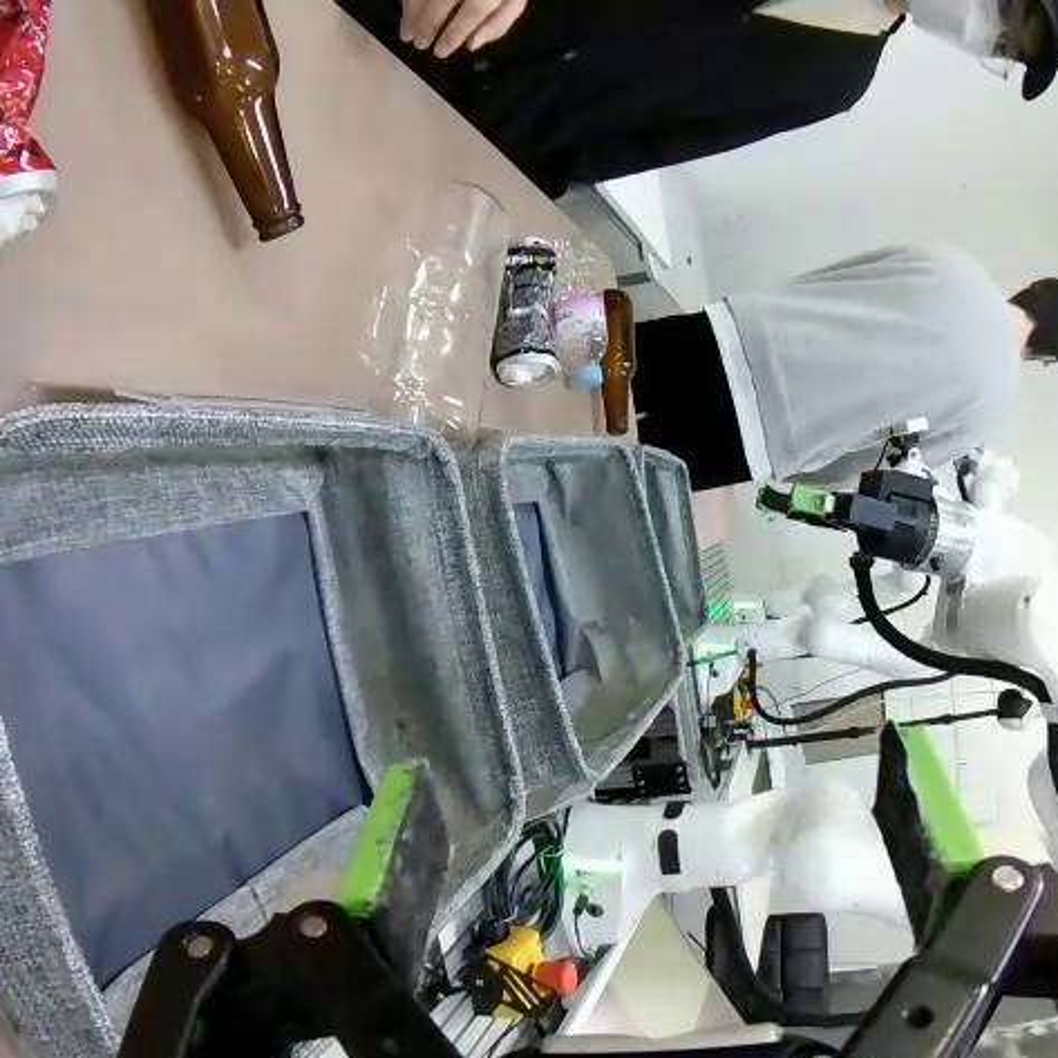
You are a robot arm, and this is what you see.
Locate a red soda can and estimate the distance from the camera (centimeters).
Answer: Not in frame.
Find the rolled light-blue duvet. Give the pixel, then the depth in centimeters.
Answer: No rolled light-blue duvet visible.
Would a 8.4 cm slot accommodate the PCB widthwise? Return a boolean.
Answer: Not found.
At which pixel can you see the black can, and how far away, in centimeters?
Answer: 529,314, 68 cm
